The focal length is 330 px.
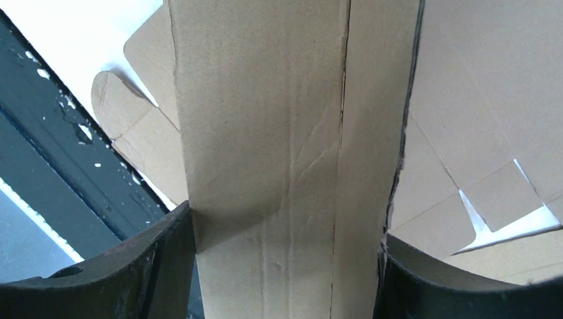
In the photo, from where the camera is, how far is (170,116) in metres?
0.31

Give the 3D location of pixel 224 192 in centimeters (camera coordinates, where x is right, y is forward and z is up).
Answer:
(-2.2, 12.7, -1.3)

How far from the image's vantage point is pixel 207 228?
133 millimetres

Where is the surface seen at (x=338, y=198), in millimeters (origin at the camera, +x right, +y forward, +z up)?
(22, 126, -15)

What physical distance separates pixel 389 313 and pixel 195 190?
0.08 m

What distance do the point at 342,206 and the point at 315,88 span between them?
0.146 ft

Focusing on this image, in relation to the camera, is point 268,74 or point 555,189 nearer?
point 268,74

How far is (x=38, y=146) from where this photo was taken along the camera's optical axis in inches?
12.58

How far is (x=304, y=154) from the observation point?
121 mm

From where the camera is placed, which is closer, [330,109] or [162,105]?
[330,109]

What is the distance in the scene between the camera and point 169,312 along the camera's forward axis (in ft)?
0.33

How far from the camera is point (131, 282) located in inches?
2.87

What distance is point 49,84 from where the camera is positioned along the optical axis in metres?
0.30

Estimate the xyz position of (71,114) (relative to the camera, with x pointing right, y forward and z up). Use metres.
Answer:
(-0.200, 0.309, 0.043)

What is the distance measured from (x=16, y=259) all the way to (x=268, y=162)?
398mm

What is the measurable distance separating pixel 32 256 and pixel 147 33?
28.6 centimetres

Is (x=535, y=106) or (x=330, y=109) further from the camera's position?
(x=535, y=106)

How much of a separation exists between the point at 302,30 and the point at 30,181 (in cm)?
35.1

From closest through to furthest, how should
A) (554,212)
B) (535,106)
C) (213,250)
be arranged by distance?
(213,250)
(535,106)
(554,212)

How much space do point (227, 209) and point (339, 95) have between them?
2.40 inches

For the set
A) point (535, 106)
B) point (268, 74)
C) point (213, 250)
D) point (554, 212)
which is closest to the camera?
point (268, 74)

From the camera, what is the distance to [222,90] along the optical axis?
0.11 metres

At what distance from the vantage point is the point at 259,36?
10.6cm
